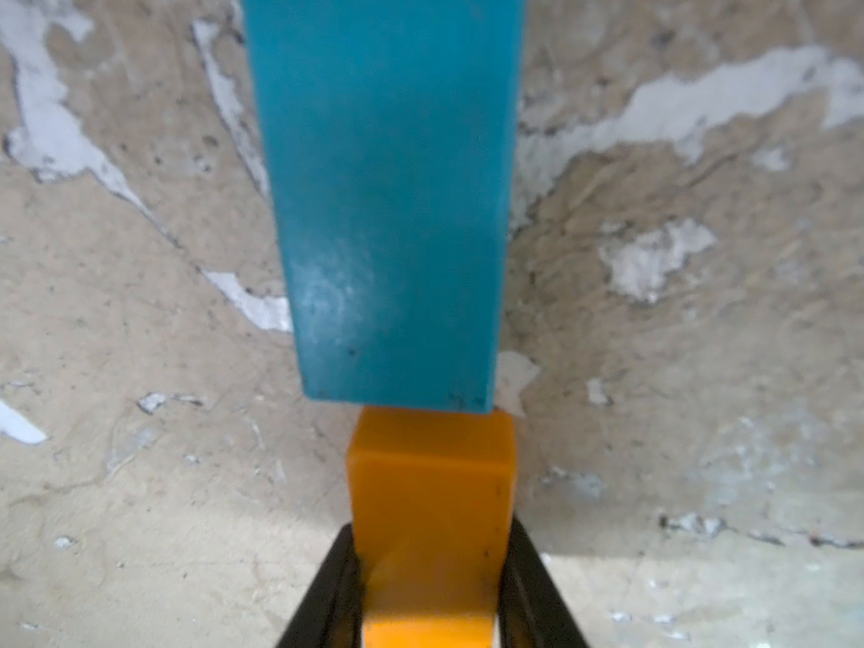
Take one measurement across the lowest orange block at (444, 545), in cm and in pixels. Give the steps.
Actual size ≈ 2.8 cm
Endpoints: (352, 543), (507, 548)
Size in pixels = sqrt((507 - 352)^2 + (548 - 543)^2) = 155 px
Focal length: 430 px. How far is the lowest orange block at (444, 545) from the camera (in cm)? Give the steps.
Depth = focal length * actual size / size in pixels = 430 * 2.8 / 155 = 7.8 cm
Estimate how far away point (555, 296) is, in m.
0.069
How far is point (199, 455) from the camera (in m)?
0.097
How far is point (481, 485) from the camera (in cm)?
7.1
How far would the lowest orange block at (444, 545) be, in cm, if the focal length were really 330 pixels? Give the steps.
Depth = focal length * actual size / size in pixels = 330 * 2.8 / 155 = 6.0 cm
